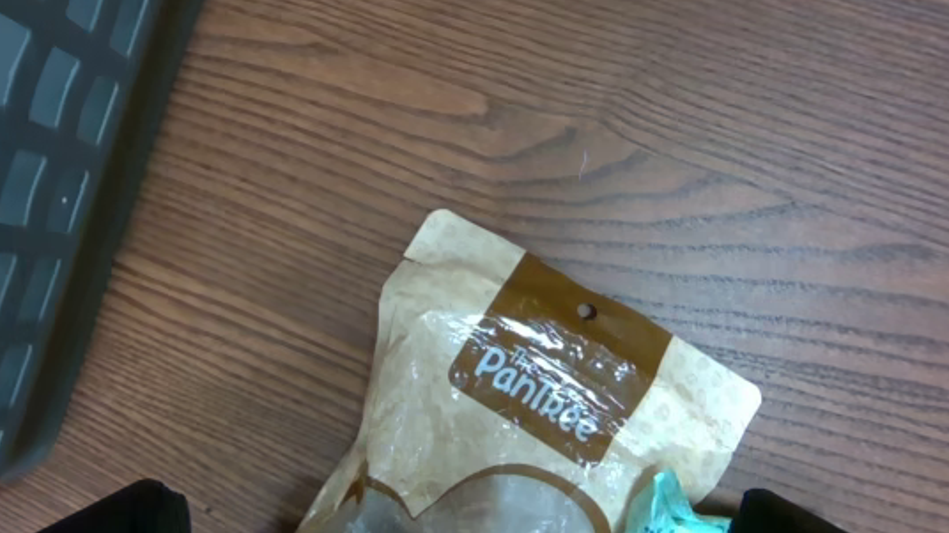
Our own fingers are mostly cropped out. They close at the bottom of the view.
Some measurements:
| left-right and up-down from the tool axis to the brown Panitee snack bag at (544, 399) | 3.6cm right, 5.7cm down. |
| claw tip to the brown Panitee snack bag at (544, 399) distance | 13.4cm. |
